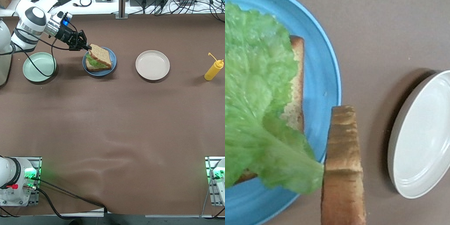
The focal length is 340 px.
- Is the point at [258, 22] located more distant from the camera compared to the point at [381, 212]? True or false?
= false
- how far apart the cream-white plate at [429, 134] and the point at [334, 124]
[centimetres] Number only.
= 37.3
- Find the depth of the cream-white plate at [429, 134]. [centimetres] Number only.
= 52.9
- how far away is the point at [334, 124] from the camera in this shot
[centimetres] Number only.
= 18.7
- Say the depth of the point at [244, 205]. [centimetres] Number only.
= 30.7
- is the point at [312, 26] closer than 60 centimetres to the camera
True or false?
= true
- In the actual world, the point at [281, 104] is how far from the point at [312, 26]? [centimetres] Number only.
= 7.3
